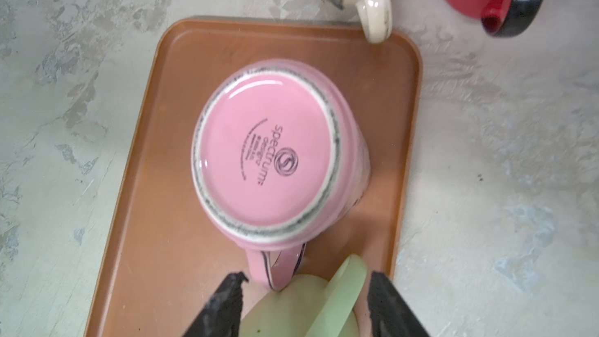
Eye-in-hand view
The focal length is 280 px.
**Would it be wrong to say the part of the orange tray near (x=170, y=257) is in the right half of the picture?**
Yes

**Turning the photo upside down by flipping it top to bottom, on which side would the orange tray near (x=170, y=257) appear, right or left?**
Left

